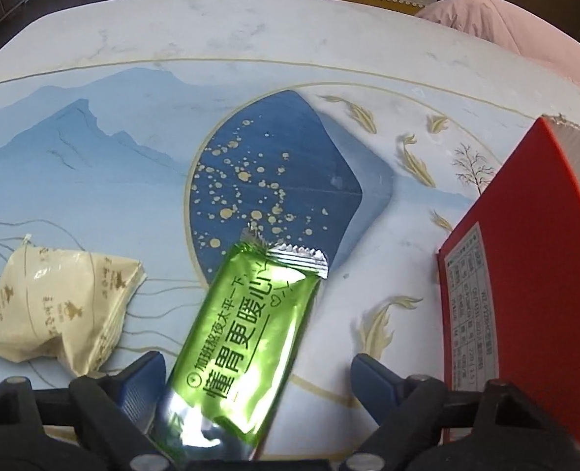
Answer this for the image: the surface at (513, 132) closer to the camera than the surface at (274, 185)? Return a boolean. false
Straight-line distance, the surface at (442, 316) to the surface at (513, 132)? I need it in inches. 8.9 inches
For this image, determine the depth of the surface at (395, 304). I need it in inches. 7.2 inches
How much is the distance from the surface at (107, 147) to the surface at (95, 258)? I need it in inches. 4.5 inches
What's the depth to the surface at (107, 147)? I need it in inches. 8.6 inches
Quick sanity check: the surface at (442, 316) more than 15 inches out from the camera? Return a boolean. false
